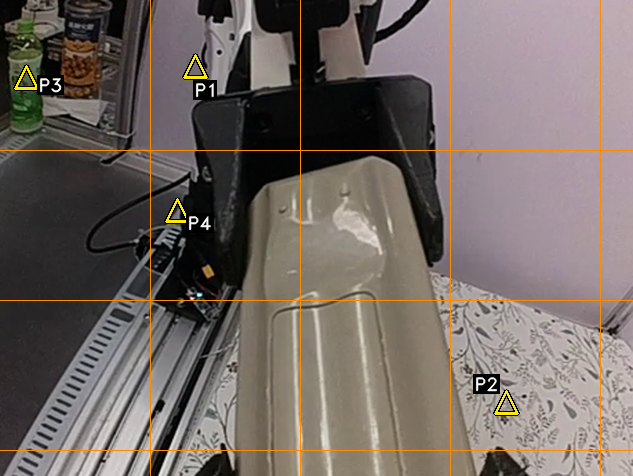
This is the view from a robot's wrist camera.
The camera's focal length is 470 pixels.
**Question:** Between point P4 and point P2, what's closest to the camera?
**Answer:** point P2

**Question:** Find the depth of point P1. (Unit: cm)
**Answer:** about 70.6 centimetres

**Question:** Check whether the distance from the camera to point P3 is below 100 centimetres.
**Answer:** yes

